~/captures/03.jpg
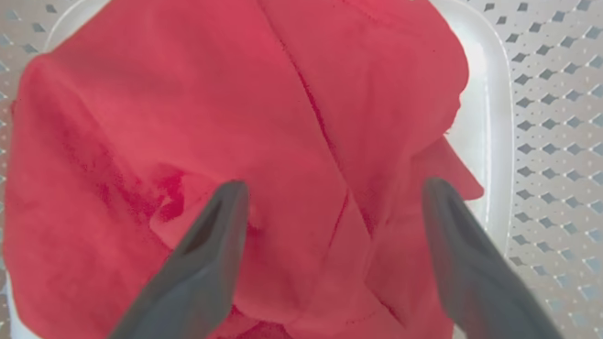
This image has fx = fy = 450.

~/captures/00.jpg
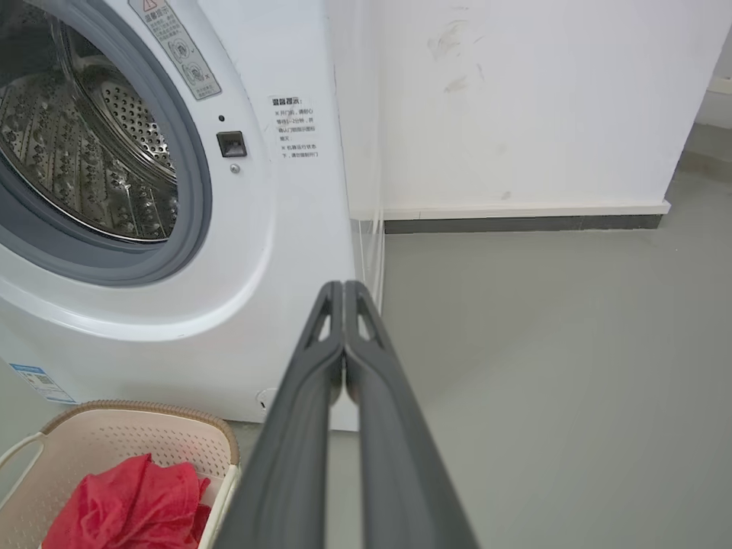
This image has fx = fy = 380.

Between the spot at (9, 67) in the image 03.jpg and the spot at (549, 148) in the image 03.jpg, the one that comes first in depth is the spot at (9, 67) in the image 03.jpg.
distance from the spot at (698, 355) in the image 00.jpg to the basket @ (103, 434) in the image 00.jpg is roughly 39.1 in
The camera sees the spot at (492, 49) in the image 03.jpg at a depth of 9.8 in.
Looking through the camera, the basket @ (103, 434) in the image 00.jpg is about 20.9 in away.
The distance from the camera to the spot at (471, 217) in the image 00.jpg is 39.2 in.
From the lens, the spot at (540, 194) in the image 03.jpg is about 9.4 in away.
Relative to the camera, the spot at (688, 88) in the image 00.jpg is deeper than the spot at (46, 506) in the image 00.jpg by 11.7 in.
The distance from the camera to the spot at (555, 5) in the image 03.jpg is 7.9 in.
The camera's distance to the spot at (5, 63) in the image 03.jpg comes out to 7.8 in.
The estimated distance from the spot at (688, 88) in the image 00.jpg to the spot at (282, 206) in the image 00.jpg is 35.2 in.
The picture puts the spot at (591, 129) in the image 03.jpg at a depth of 8.0 in.
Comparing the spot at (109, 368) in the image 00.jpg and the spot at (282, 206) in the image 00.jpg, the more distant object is the spot at (109, 368) in the image 00.jpg.
